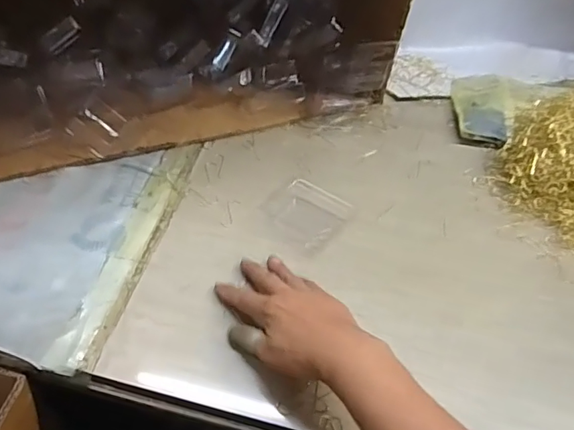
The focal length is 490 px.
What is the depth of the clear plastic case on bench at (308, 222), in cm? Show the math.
Edges: (270, 196), (335, 236)
Physical span ≈ 8.2 cm
Span in pixels = sqrt((335 - 270)^2 + (236 - 196)^2) = 76 px
Distance from the camera = focal length * physical span / span in pixels = 490 * 8.2 / 76 = 52.9 cm
